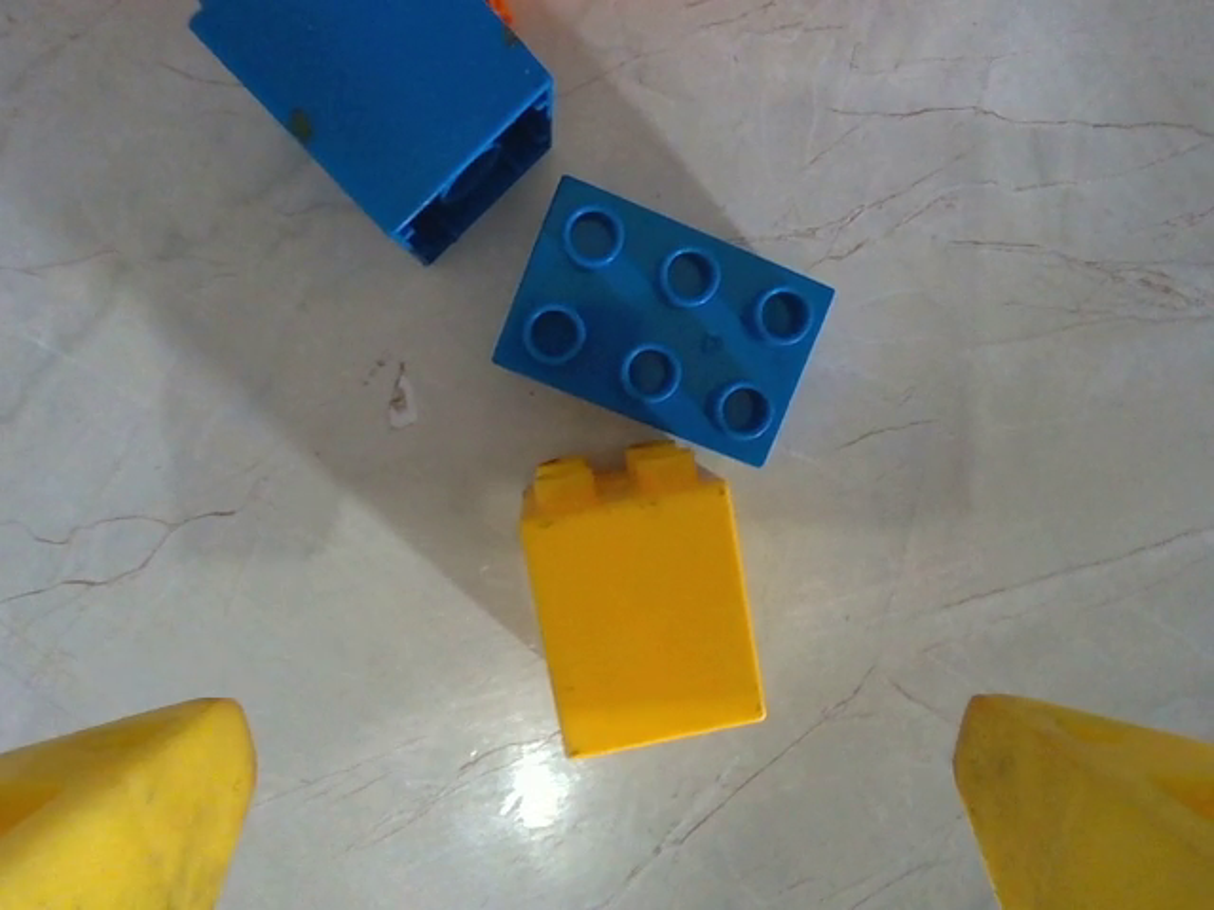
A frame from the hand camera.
the flat blue brick at (664,345) physical width ... 3.1cm
the flat blue brick at (664,345) measured length ... 4.7cm
the flat blue brick at (664,345) distance to camera ... 11.8cm
3D distance between the flat blue brick at (664,345) and the yellow brick at (643,607) ... 4.1cm
